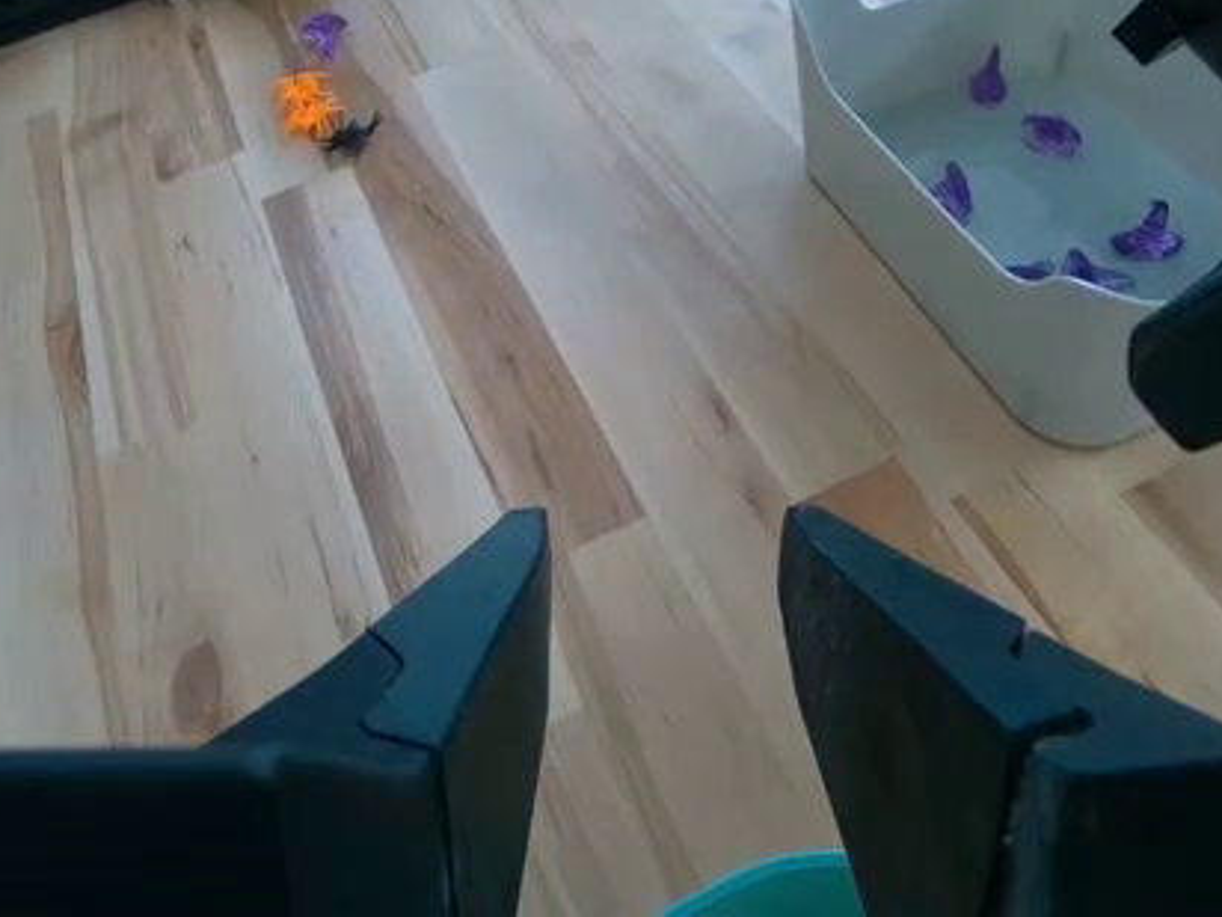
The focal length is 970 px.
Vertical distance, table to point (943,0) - 1.8 in
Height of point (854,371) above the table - 0.0 in
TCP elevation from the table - 7.3 in
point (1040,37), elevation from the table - 0.8 in
